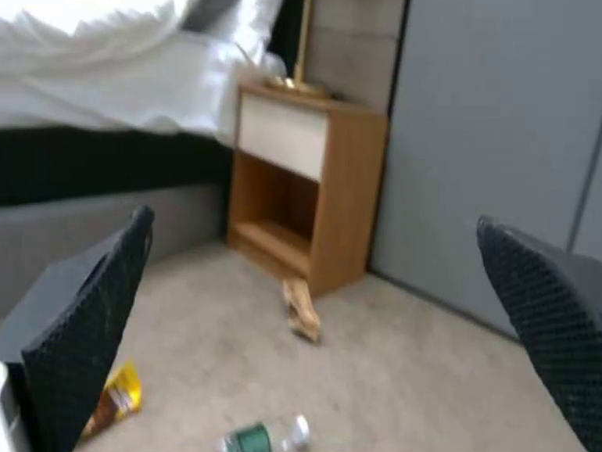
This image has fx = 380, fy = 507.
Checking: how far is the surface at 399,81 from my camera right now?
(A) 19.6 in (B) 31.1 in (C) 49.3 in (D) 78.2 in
(C) 49.3 in
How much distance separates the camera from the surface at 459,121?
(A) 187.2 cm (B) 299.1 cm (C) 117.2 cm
(C) 117.2 cm
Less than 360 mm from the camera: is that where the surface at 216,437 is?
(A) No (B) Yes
(A) No
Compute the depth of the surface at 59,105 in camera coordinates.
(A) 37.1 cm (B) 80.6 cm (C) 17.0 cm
(B) 80.6 cm
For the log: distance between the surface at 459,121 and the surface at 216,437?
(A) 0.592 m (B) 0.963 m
(B) 0.963 m
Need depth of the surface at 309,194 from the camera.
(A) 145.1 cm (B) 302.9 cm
(A) 145.1 cm
